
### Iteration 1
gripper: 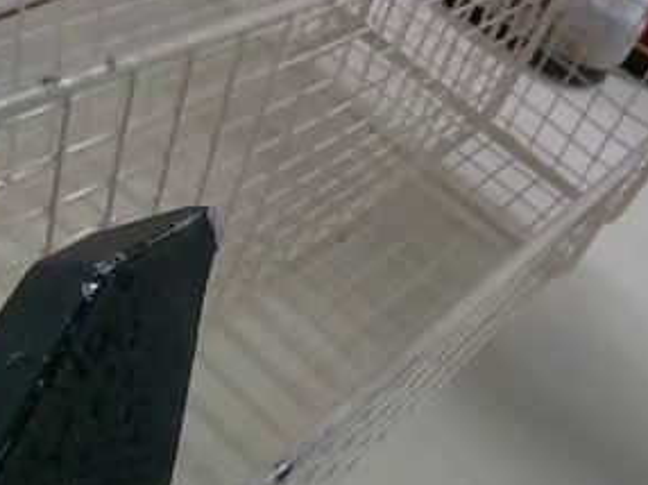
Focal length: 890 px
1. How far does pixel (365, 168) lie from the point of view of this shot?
roughly 35.3 cm
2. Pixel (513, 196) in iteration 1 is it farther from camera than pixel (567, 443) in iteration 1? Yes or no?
yes

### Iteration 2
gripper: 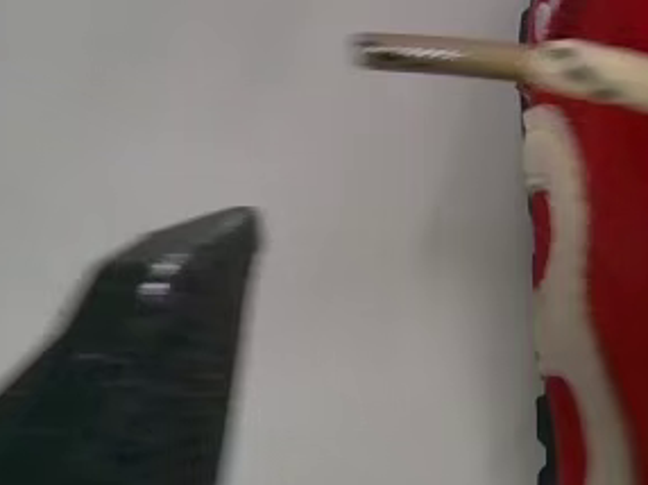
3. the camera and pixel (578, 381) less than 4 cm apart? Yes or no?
no
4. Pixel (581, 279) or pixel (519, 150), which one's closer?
pixel (581, 279)

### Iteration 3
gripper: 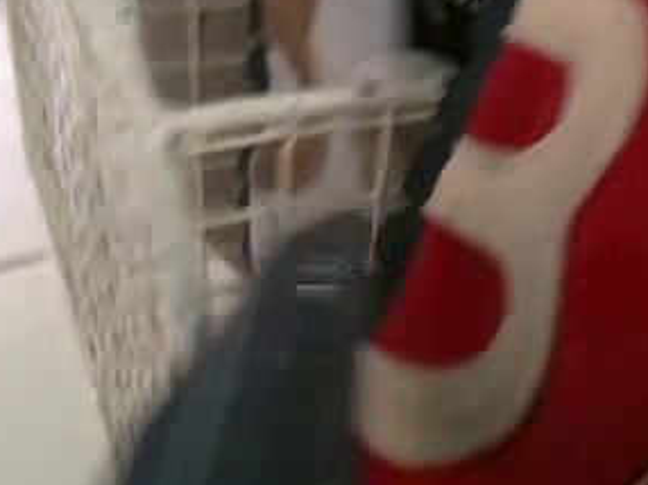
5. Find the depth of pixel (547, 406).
roughly 8.0 cm
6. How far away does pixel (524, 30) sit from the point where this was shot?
roughly 8.4 cm
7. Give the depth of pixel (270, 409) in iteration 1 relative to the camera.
roughly 27.4 cm
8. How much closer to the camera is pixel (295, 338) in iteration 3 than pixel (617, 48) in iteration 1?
33.9 cm
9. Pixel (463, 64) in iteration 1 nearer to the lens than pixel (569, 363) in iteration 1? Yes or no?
no
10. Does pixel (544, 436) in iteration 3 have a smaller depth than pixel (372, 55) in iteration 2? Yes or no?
yes
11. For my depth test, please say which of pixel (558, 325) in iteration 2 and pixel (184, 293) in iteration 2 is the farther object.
pixel (558, 325) in iteration 2
